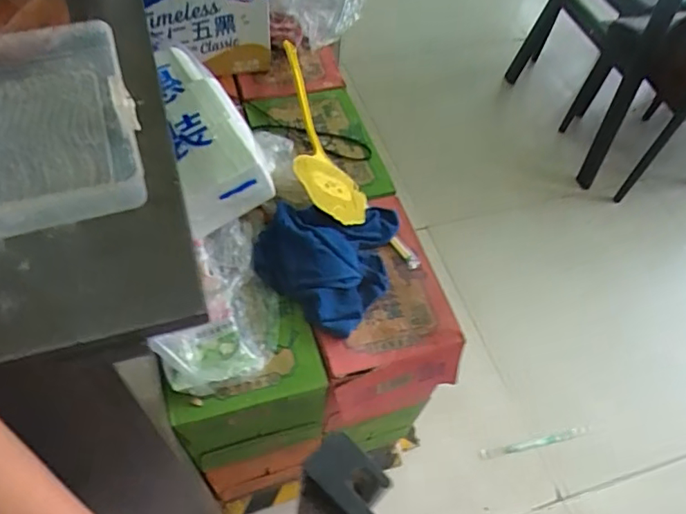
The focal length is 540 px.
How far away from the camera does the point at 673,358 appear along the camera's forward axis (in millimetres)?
1424

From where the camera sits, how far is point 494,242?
1588 mm

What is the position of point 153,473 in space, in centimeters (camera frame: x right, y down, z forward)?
(-21.6, 24.7, 61.1)

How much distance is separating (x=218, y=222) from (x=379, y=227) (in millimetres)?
250

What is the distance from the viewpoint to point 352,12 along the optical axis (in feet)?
3.337

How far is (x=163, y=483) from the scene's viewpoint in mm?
642

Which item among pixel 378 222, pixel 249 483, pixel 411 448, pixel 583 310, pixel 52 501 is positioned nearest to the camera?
pixel 52 501

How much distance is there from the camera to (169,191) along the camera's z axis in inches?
17.95

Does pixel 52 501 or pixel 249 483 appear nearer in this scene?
pixel 52 501

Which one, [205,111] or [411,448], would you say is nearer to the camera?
[205,111]

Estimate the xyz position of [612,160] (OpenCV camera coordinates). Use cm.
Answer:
(79.8, -28.6, 161.7)

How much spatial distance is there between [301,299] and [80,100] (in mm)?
370

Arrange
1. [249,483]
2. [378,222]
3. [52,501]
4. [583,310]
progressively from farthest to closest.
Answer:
[583,310], [249,483], [378,222], [52,501]

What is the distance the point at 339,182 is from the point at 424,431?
685 millimetres

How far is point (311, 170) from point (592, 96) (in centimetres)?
129.0

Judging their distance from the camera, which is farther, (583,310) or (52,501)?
(583,310)

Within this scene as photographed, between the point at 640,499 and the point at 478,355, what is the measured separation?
1.475 ft

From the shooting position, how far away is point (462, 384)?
130.7 cm

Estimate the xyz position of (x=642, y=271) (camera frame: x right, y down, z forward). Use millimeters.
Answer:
(860, 41, 1566)

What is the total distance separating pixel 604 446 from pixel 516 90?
116.2cm

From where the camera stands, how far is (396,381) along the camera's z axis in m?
0.760

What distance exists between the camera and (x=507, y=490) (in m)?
1.182

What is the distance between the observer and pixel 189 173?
688mm
